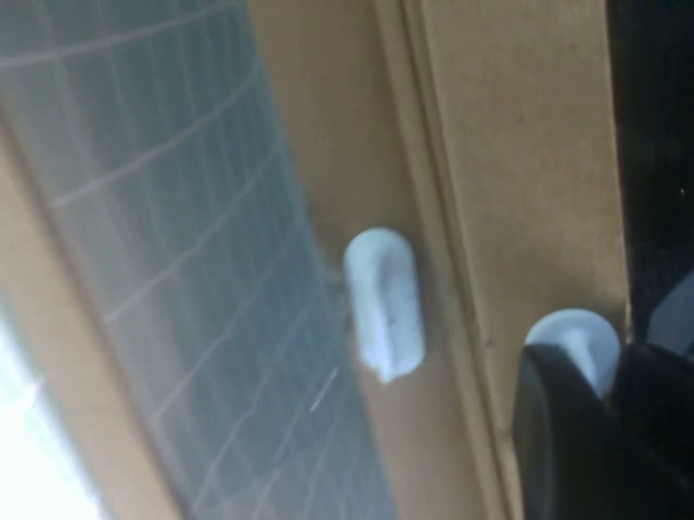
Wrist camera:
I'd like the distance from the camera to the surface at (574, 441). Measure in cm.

The camera sees the surface at (574, 441) at a depth of 8.1 centimeters.

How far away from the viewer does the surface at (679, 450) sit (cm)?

In this image, the depth of the surface at (679, 450) is roughly 9.7 centimeters.

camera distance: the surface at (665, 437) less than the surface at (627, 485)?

No.

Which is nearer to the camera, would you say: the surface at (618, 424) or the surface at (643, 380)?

In the comparison between the surface at (618, 424) and the surface at (643, 380), the closer to the camera is the surface at (618, 424).

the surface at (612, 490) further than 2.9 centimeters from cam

Yes.

